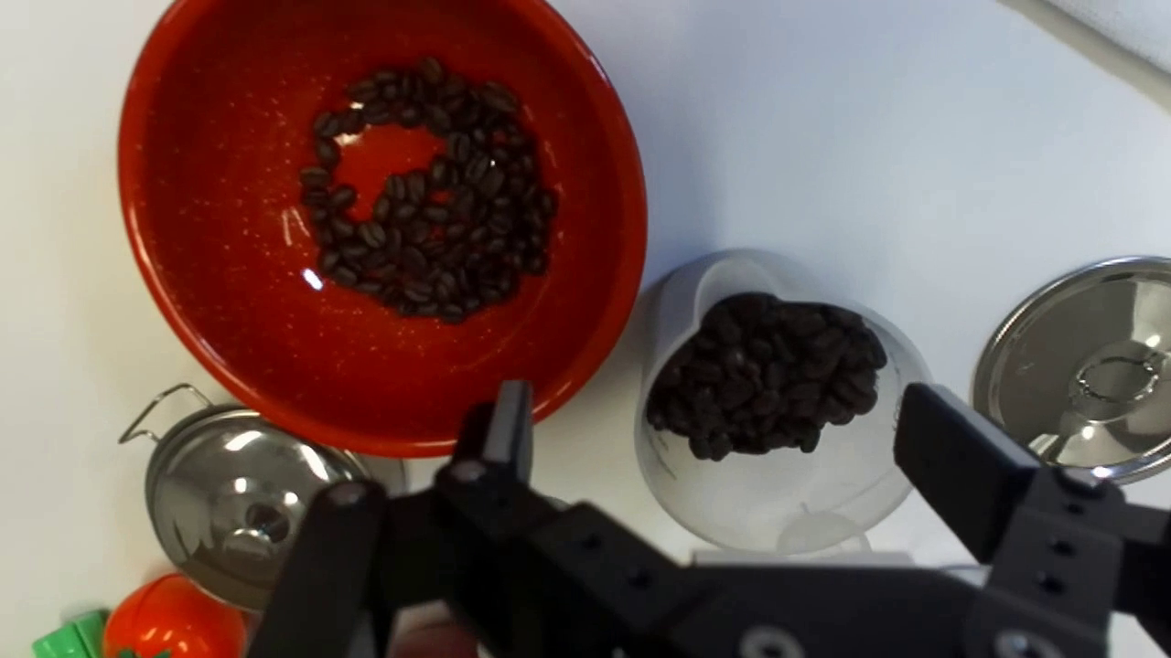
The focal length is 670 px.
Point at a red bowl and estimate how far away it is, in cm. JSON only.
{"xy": [368, 377], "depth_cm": 25.1}
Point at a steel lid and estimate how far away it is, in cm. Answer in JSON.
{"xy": [1071, 387], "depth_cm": 26.3}
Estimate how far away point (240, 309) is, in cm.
23.3
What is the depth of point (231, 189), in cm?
23.2
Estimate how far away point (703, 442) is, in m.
0.220
